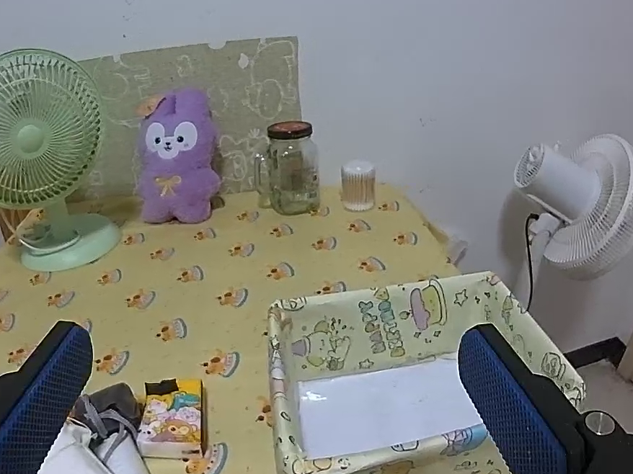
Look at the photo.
### Does the width of the purple plush toy fall short of 20 centimetres?
Yes

### In comparison to the pale printed fabric box seen at (379,434), how is the white floor fan placed relative to the camera: farther or closer?
farther

### With the purple plush toy as the destination, does the pale printed fabric box seen at (379,434) travel closer to the camera or farther from the camera?
farther

### With the purple plush toy as reference, answer right or left: where is the pale printed fabric box seen at (379,434) in the image?
right

### which way should the white floor fan move sideways to be horizontally centered in the image? one word please.
left

